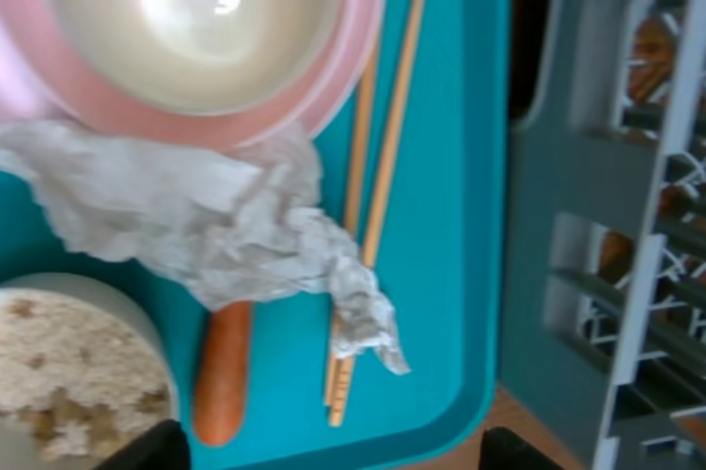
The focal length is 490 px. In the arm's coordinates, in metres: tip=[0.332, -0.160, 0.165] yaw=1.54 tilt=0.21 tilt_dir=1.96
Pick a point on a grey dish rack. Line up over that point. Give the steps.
Grey dish rack: at (660, 333)
Spot straight below the gripper: (278, 245)
Error right in the image ≈ 0.192 m
Error up in the image ≈ -0.051 m
Image right, in the arm's axes = (cos(yaw), sin(yaw)) = (cos(1.54), sin(1.54)) = (0.031, 1.000)
Image up, in the arm's axes = (-sin(yaw), cos(yaw)) = (-1.000, 0.031)
Move = error right · image right + error up · image up = 0.192 · (0.031, 1.000) + (-0.051) · (-1.000, 0.031) = (0.057, 0.190) m
New position = tip + move = (0.332, -0.160) + (0.057, 0.190) = (0.389, 0.030) m
Length of the move = √(0.057² + 0.190²) = 0.198 m
Lined up already (within 0.02 m)? 0.198 ≥ 0.02, so no
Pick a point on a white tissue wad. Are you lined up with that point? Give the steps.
White tissue wad: at (208, 213)
Spot straight below the gripper: (278, 245)
Error right in the image ≈ -0.028 m
Error up in the image ≈ 0.018 m
Image right, in the arm's axes = (cos(yaw), sin(yaw)) = (cos(1.54), sin(1.54)) = (0.031, 1.000)
Image up, in the arm's axes = (-sin(yaw), cos(yaw)) = (-1.000, 0.031)
Move = error right · image right + error up · image up = -0.028 · (0.031, 1.000) + 0.018 · (-1.000, 0.031) = (-0.019, -0.027) m
New position = tip + move = (0.332, -0.160) + (-0.019, -0.027) = (0.313, -0.187) m
Length of the move = √((-0.019)² + (-0.027)²) = 0.033 m
Lined up (within 0.02 m)? 0.033 ≥ 0.02, so no
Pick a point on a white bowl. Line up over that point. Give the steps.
White bowl: at (202, 57)
Spot straight below the gripper: (278, 245)
Error right in the image ≈ -0.028 m
Error up in the image ≈ 0.075 m
Image right, in the arm's axes = (cos(yaw), sin(yaw)) = (cos(1.54), sin(1.54)) = (0.031, 1.000)
Image up, in the arm's axes = (-sin(yaw), cos(yaw)) = (-1.000, 0.031)
Move = error right · image right + error up · image up = -0.028 · (0.031, 1.000) + 0.075 · (-1.000, 0.031) = (-0.076, -0.026) m
New position = tip + move = (0.332, -0.160) + (-0.076, -0.026) = (0.256, -0.186) m
Length of the move = √((-0.076)² + (-0.026)²) = 0.080 m
Lined up already (within 0.02 m)? 0.080 ≥ 0.02, so no
